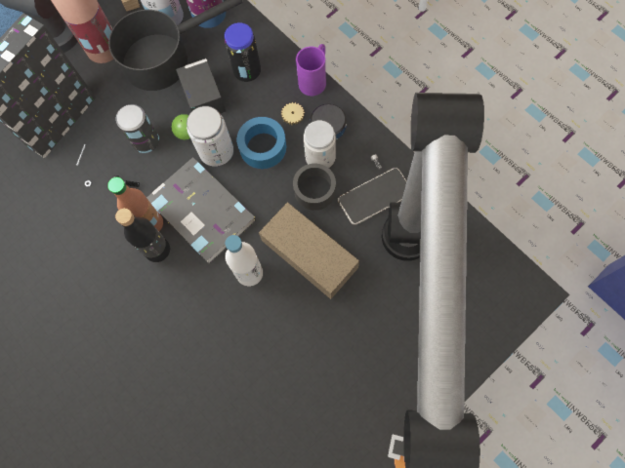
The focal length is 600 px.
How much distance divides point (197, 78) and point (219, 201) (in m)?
0.304

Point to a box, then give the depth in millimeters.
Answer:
(200, 86), 1414 millimeters

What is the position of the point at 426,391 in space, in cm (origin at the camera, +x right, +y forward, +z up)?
(15.8, 83.7, -21.9)

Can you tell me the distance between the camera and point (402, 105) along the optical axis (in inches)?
87.90

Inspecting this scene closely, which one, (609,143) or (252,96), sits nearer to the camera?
(252,96)

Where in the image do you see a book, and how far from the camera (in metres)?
(200, 210), 1.364 metres

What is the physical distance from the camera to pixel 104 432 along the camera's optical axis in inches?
49.07

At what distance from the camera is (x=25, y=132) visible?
1.341 metres

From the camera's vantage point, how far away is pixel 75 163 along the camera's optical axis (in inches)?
56.63

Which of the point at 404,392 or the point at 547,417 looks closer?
the point at 404,392

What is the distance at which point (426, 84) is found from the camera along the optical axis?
7.405 ft

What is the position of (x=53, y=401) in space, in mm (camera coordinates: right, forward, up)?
(-548, 1269, -354)

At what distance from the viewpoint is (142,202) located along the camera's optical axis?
1.243 m

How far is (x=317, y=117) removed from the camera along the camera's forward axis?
1415 mm

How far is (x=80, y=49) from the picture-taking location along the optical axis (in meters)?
1.537

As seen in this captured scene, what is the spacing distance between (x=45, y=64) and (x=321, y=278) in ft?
2.449

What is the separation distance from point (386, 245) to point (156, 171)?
1.865ft

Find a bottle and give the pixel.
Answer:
(243, 261)

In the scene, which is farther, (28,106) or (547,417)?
(547,417)

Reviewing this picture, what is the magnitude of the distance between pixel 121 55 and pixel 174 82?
0.152 metres
